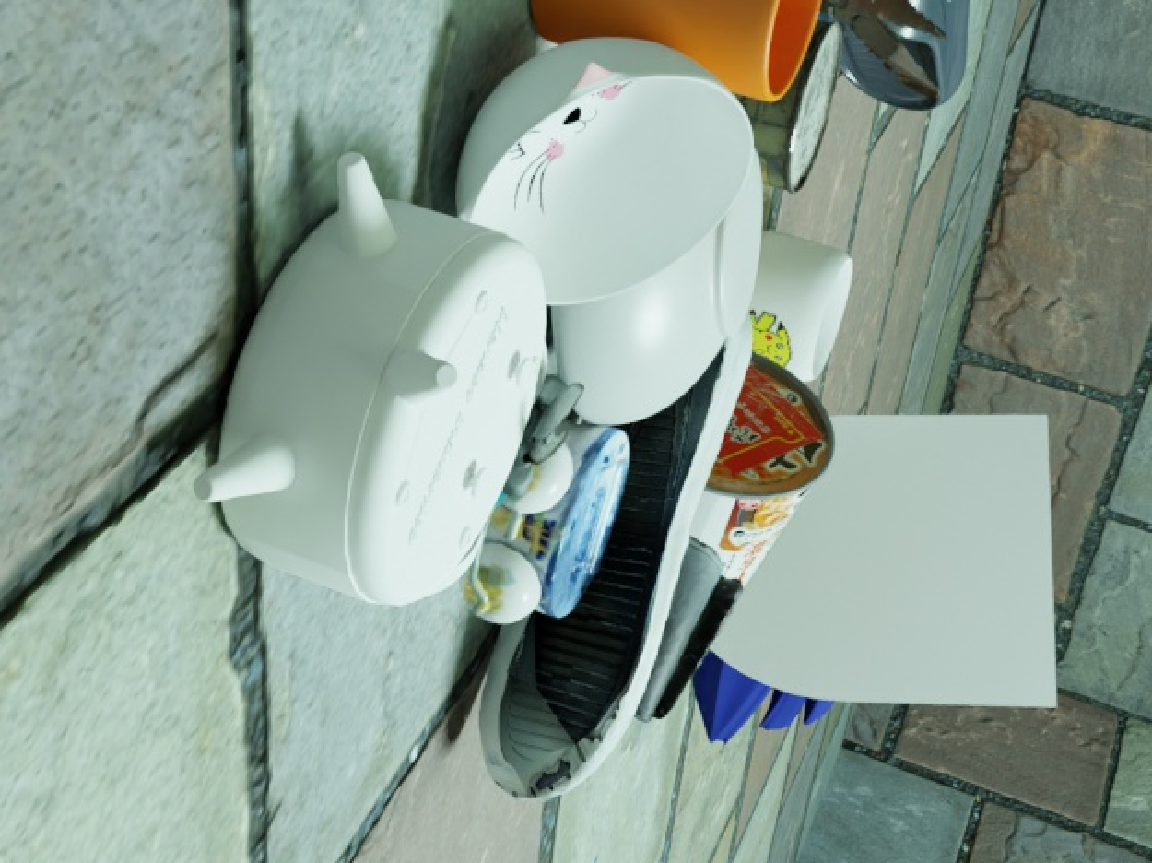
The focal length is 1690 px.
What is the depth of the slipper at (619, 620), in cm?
83.6
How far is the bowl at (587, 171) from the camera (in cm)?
63.2
